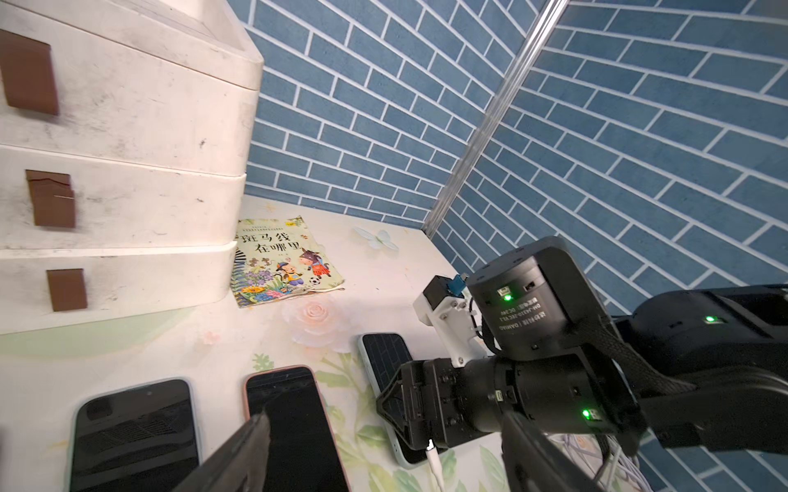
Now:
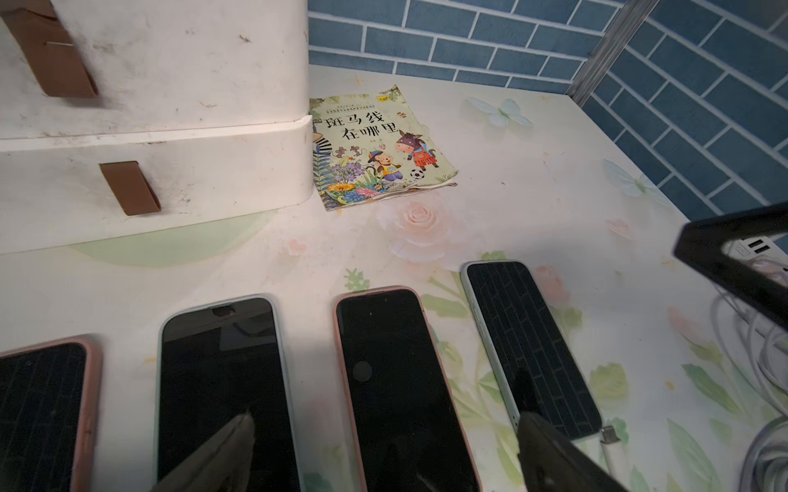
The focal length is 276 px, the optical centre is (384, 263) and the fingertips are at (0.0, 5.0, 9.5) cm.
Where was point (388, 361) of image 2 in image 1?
[288, 422]
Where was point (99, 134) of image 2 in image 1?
[57, 248]
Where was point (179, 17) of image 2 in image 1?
[158, 188]
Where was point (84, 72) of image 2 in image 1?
[73, 213]
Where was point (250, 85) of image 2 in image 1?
[195, 224]
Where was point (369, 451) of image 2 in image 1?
out of view
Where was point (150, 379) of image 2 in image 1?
[56, 463]
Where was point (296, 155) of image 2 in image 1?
[220, 267]
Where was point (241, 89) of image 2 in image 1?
[188, 225]
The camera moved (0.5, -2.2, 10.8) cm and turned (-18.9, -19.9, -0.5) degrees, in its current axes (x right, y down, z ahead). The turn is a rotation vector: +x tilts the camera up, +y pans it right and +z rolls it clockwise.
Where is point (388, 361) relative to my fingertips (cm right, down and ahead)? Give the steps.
Same point in image 1: (288, 422)
Lens distortion: small, but non-square pixels can throw off triangulation
Depth ≈ 20.3 cm
Right of the camera ≈ 0.3 cm
Down from the camera ≈ 6.7 cm
Offset = (right, down, depth) - fingertips = (0.3, 6.7, 20.3) - (0.0, 5.0, 9.5) = (0.3, 1.7, 10.8) cm
Between the fingers? no
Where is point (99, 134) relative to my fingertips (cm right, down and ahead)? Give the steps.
Same point in image 1: (57, 248)
Lens distortion: small
Corrected for the turn = (57, 248) rotated by (18.9, 19.9, 0.5) degrees = (213, 166)
Shift in x = 213 - 99 = 114 px
Pixels from centre = 213 - 384 = -171 px
Depth = (focal length * move right - pixels from centre * move ahead) / shift = (276 * 0.5 - (-171) * 10.8) / 114 = (138 - (-1846.8)) / 114 = 1984.8 / 114 = 17.4 cm
Right of the camera ≈ -17.9 cm
Down from the camera ≈ -7.8 cm
Offset = (right, down, depth) - fingertips = (-17.9, -7.8, 17.4) - (0.0, 5.0, 9.5) = (-17.9, -12.8, 7.9) cm
Between the fingers? no
